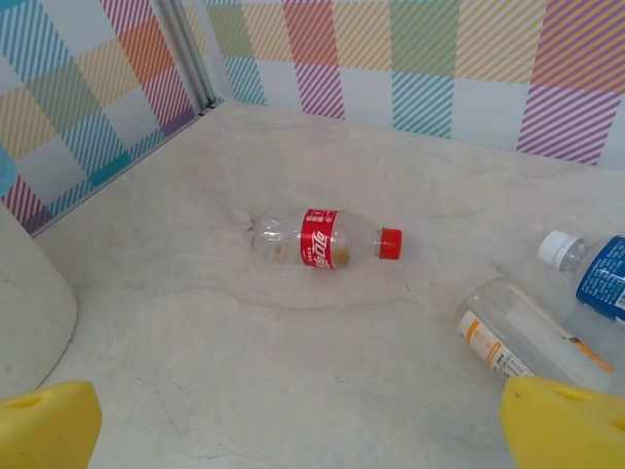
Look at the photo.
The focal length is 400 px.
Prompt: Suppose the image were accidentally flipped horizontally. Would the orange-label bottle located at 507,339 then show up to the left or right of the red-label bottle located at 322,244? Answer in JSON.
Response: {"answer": "left"}

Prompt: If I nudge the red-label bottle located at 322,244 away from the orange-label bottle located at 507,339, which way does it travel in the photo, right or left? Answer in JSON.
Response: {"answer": "left"}

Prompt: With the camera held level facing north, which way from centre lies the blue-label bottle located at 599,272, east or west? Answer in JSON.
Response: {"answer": "east"}

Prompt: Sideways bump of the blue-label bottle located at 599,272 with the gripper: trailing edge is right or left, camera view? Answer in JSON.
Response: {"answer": "left"}

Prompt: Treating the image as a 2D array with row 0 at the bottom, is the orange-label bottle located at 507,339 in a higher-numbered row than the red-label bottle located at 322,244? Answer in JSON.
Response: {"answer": "no"}

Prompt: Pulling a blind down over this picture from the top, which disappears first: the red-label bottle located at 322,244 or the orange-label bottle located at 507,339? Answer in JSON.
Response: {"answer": "the red-label bottle"}

